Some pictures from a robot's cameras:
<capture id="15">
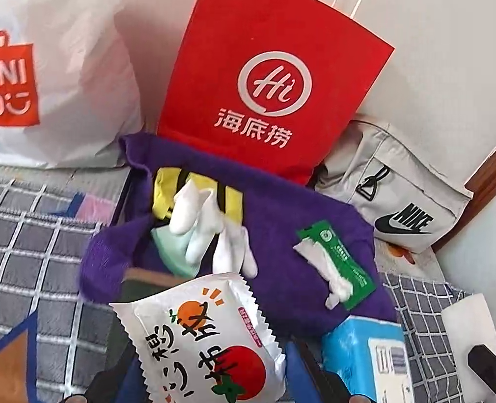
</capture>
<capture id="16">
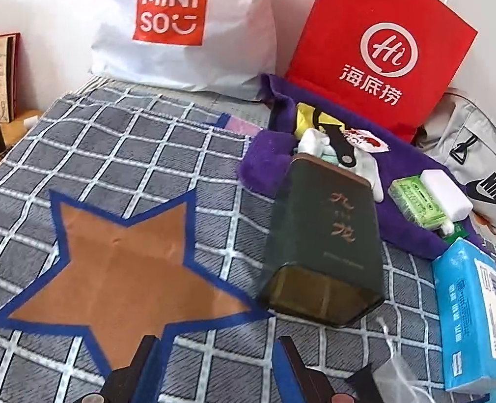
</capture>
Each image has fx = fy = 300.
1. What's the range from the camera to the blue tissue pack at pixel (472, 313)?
22.1 centimetres.
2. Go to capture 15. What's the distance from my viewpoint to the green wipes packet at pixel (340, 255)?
39.6 centimetres.
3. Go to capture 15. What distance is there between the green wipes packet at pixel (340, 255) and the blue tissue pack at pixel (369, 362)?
17.6 centimetres.
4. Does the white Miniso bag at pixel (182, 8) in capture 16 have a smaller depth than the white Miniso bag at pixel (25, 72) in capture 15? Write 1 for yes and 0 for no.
0
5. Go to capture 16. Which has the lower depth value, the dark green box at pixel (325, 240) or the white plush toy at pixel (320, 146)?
The dark green box.
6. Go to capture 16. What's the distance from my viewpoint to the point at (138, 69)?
36.5 centimetres.
